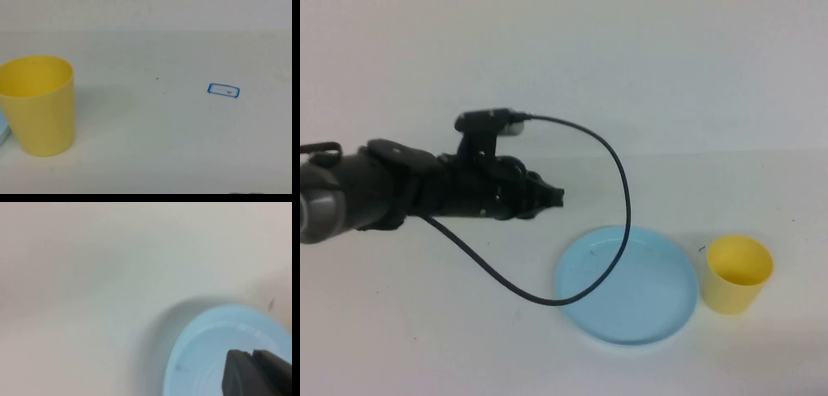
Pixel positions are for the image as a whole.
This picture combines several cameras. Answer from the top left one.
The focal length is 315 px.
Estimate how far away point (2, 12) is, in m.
0.540
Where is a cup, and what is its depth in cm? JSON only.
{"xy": [35, 107], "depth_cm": 27.1}
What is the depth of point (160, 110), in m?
0.362
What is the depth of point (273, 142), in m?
0.316
